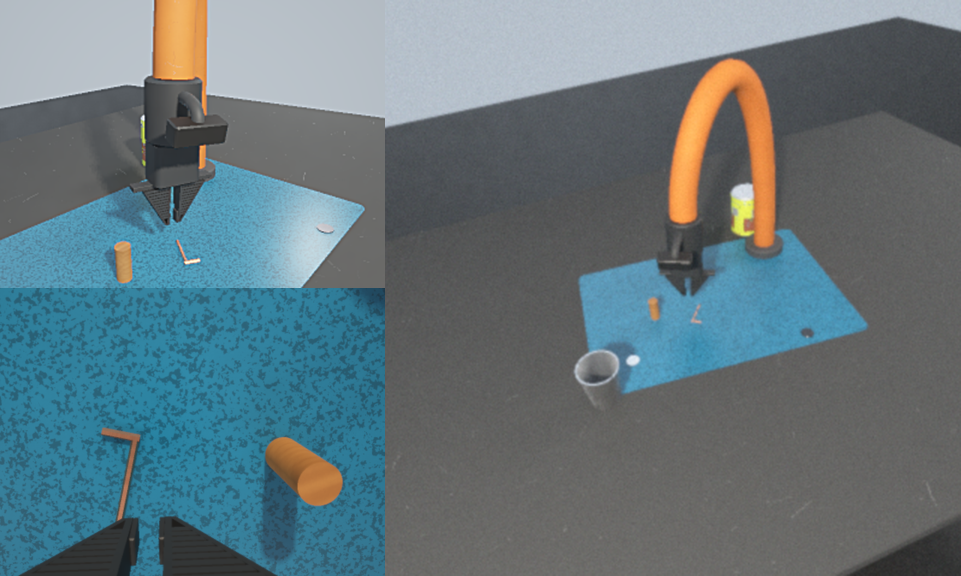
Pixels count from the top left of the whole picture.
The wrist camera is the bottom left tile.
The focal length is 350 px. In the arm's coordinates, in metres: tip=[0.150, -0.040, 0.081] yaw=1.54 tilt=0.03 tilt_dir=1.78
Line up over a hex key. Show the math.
Hex key: at (129, 466)
Going straight down, the gripper lands at: (152, 484)
Offset right in the image ≈ -0.011 m
Offset up in the image ≈ 0.013 m
Image right, in the arm's axes = (cos(yaw), sin(yaw)) = (cos(1.54), sin(1.54)) = (0.031, 1.000)
Image up, in the arm's axes = (-sin(yaw), cos(yaw)) = (-1.000, 0.031)
Move = offset right × image right + offset up × image up = -0.011 × (0.031, 1.000) + 0.013 × (-1.000, 0.031) = (-0.013, -0.011) m
Target = tip + move = (0.150, -0.040) + (-0.013, -0.011) = (0.137, -0.051) m
Distance to move = √((-0.013)² + (-0.011)²) = 0.017 m
Lined up already (within 0.02 m)? 0.017 < 0.02, so yes
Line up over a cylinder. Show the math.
Cylinder: at (303, 471)
Going straight down, the gripper lands at: (152, 484)
Offset right in the image ≈ 0.065 m
Offset up in the image ≈ 0.021 m
Image right, in the arm's axes = (cos(yaw), sin(yaw)) = (cos(1.54), sin(1.54)) = (0.031, 1.000)
Image up, in the arm's axes = (-sin(yaw), cos(yaw)) = (-1.000, 0.031)
Move = offset right × image right + offset up × image up = 0.065 × (0.031, 1.000) + 0.021 × (-1.000, 0.031) = (-0.019, 0.066) m
Target = tip + move = (0.150, -0.040) + (-0.019, 0.066) = (0.131, 0.026) m
Distance to move = √((-0.019)² + 0.066²) = 0.069 m
Lined up already (within 0.02 m)? 0.069 ≥ 0.02, so no
